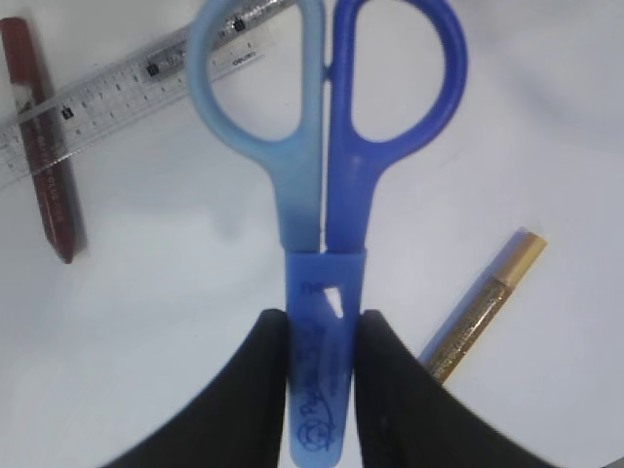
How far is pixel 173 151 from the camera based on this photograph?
26.5 centimetres

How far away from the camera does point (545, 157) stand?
10.46 inches

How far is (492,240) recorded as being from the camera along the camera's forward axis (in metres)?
0.271

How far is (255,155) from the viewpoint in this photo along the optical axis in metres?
0.097

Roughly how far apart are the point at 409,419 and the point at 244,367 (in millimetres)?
32

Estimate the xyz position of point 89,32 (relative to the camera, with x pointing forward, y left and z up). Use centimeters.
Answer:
(25.8, 11.9, 9.9)

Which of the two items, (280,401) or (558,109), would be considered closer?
(280,401)

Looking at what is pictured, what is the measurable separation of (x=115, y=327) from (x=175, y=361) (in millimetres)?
39

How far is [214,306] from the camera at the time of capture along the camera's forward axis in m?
0.275

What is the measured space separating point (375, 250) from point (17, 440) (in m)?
0.239

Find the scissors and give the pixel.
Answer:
(327, 146)

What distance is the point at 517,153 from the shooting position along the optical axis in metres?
0.265

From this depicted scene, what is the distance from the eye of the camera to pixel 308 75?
0.091m

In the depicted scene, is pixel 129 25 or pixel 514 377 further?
pixel 514 377

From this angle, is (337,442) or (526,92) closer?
(337,442)

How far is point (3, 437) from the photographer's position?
284 millimetres

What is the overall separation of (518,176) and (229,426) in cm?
23.9

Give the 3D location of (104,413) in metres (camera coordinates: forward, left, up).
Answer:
(0.282, 0.121, -0.114)
